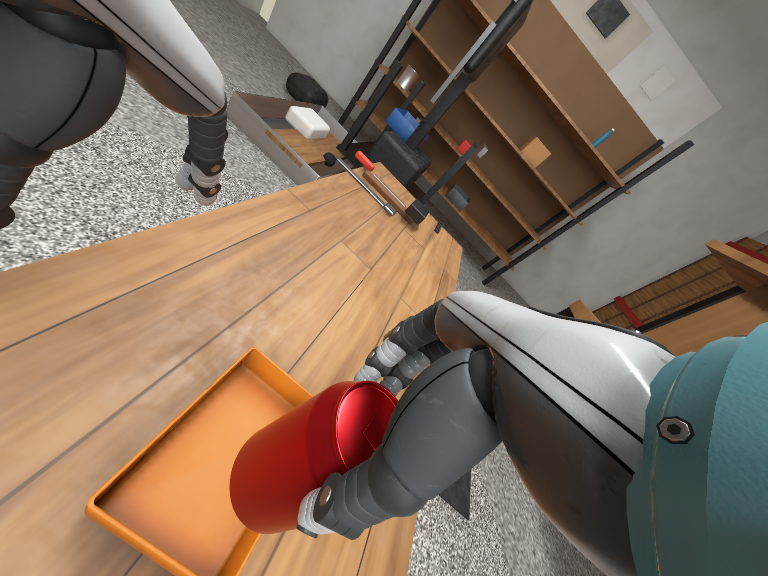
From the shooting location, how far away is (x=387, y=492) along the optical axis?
3.36 inches

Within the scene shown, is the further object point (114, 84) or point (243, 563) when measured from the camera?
point (243, 563)

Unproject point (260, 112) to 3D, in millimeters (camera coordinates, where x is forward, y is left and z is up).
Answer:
(2668, 1196, 1699)

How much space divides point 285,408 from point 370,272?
0.490 metres

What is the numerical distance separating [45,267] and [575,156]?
481.5 cm

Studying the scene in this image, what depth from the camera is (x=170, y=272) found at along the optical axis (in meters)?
0.466

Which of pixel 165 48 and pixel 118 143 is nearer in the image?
pixel 165 48

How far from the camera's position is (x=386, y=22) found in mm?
4072

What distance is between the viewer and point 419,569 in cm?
128.5

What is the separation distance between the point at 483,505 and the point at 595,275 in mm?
4657

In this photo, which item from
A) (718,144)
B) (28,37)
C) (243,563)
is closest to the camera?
(28,37)

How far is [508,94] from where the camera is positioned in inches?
141.64

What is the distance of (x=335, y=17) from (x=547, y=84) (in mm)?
3310

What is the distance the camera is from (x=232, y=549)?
326mm

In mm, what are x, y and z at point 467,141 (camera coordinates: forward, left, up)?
(3642, -1104, 1937)

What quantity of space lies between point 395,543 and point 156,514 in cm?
35.2

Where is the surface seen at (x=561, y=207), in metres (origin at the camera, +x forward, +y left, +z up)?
(4.019, -2.589, 1.174)

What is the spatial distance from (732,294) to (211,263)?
10.078 ft

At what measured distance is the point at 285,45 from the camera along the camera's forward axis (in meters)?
4.602

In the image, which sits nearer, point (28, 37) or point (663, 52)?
point (28, 37)

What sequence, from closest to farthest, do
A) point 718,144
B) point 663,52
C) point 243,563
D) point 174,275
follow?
1. point 243,563
2. point 174,275
3. point 663,52
4. point 718,144

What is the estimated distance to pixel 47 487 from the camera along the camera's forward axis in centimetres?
27.2

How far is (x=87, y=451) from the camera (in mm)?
300
